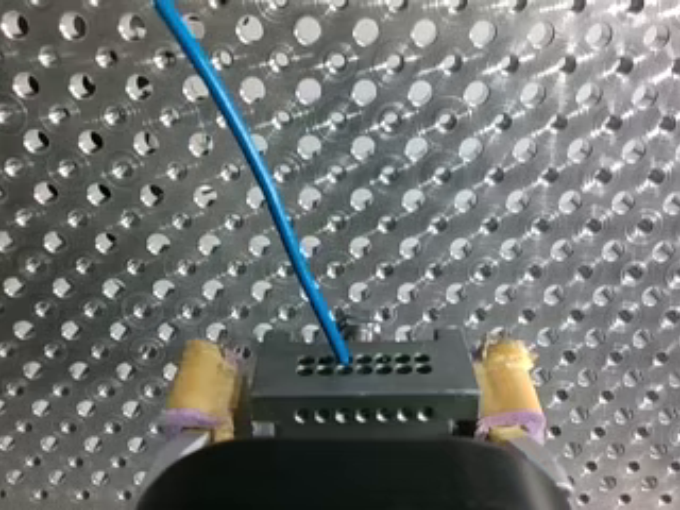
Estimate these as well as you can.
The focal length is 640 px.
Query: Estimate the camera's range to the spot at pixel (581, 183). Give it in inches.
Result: 9.7 inches
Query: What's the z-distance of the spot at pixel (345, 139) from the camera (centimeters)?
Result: 23.9 centimeters
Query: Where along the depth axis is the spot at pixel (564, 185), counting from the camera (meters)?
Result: 0.248 meters
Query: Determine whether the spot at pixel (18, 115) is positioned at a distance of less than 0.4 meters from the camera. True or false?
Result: true
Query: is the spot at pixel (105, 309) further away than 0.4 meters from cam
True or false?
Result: false
